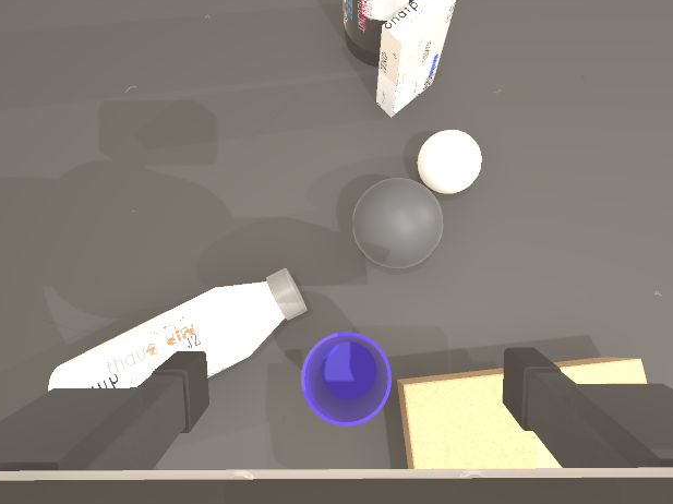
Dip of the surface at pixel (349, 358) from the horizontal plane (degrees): 0 degrees
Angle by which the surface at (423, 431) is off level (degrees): 0 degrees
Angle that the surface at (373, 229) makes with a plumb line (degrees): 48 degrees
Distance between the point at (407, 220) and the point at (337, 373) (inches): 4.3 inches
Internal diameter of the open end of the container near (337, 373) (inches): 1.6 inches
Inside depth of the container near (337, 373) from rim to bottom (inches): 2.7 inches
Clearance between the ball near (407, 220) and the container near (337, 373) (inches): 1.8 inches
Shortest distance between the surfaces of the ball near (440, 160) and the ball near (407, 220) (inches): 0.4 inches
